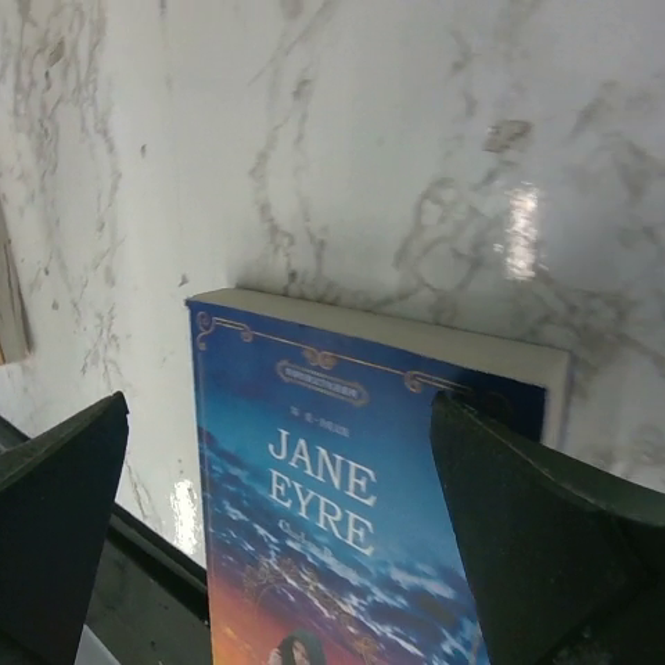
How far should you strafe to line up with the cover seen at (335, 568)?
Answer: right: 20 mm
